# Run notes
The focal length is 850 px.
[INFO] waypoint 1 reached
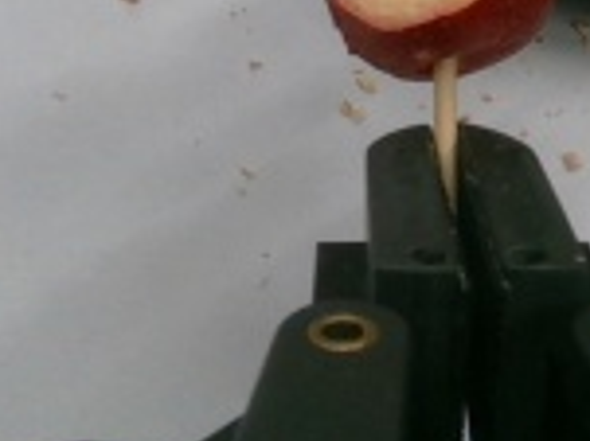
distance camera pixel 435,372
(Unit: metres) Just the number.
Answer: 0.078
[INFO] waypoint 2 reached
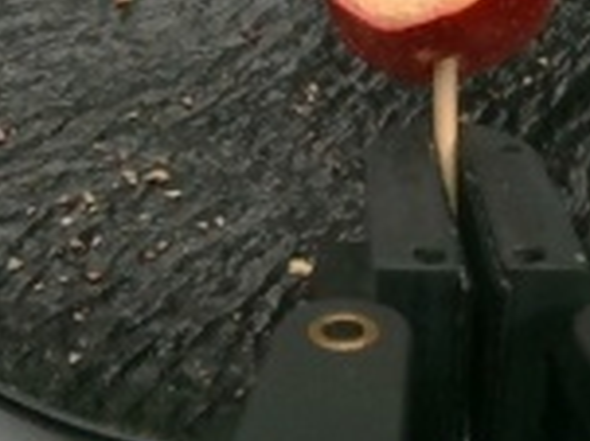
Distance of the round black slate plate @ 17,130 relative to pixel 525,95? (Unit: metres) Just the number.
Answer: 0.121
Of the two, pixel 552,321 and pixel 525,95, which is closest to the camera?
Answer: pixel 552,321
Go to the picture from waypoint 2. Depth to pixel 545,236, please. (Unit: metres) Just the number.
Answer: 0.079
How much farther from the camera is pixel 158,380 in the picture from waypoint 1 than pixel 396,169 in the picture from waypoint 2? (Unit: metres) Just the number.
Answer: 0.041
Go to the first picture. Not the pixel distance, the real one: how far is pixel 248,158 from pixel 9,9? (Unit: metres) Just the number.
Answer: 0.061
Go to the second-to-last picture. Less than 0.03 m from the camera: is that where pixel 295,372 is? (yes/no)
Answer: no
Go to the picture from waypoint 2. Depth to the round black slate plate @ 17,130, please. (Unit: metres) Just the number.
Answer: 0.184
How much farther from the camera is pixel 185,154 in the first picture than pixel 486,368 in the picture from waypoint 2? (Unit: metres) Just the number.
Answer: 0.078
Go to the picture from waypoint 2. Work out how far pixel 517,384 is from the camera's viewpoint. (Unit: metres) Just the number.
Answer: 0.077
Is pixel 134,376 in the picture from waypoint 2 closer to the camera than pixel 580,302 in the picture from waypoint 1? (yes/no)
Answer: no
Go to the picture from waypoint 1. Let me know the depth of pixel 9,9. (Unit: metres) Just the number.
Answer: 0.175
